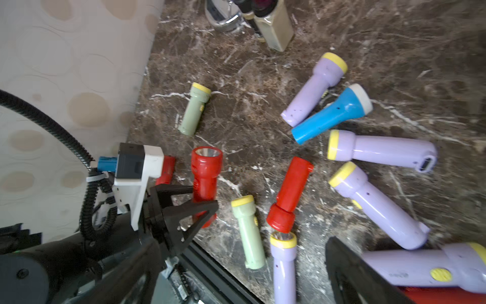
Sideways distance, fingertips to the blue flashlight at (351,106)? Use inches. right by 6.3
The blue flashlight at (351,106) relative to the end effector axis, up/down, as seen from the wrist camera? Use inches. up by 1.2
What distance along the pointing axis separates the jaws from the red flashlight at (281,217)? Use inches. Number only. 5.7
How far ahead of your fingertips is the blue flashlight at (351,106), counting only the way the gripper faces? Use inches. Number only. 7.4
Is the red flashlight at (281,217) to your left, gripper-wise? True or false? False.
